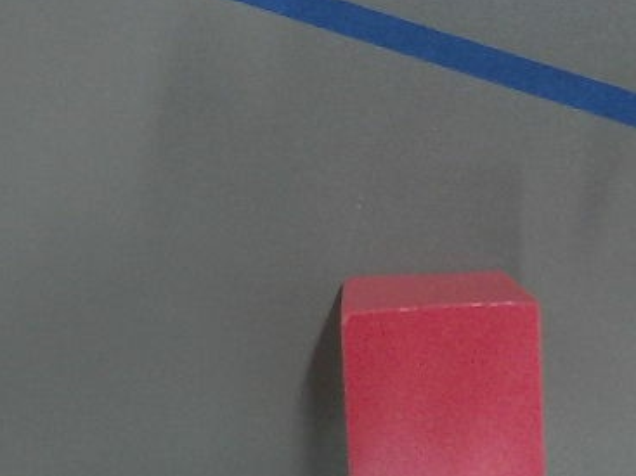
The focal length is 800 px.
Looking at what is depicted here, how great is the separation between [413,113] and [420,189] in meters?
0.02

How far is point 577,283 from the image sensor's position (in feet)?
0.80

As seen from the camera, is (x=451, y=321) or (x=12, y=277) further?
(x=12, y=277)

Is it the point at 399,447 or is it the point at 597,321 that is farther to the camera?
the point at 597,321

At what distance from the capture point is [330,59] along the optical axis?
0.789ft

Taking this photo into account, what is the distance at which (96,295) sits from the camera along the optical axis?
253 millimetres

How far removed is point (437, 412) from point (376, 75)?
0.10m

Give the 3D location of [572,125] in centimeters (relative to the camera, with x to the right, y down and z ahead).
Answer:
(7.7, -3.4, 23.8)

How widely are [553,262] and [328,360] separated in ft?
0.25

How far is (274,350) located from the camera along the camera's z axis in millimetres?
252

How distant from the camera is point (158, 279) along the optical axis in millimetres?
251

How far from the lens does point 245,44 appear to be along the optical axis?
0.792 ft

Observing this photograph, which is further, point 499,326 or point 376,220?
point 376,220

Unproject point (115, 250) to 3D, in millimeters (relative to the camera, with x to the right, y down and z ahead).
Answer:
(-63, 4, 251)

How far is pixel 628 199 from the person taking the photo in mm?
240

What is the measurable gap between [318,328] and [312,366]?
0.48 inches

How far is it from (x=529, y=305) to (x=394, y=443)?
0.161 ft

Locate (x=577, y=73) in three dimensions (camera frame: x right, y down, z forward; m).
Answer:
(0.078, -0.050, 0.236)

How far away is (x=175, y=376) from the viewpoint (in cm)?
25.5

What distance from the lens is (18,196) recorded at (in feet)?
0.82
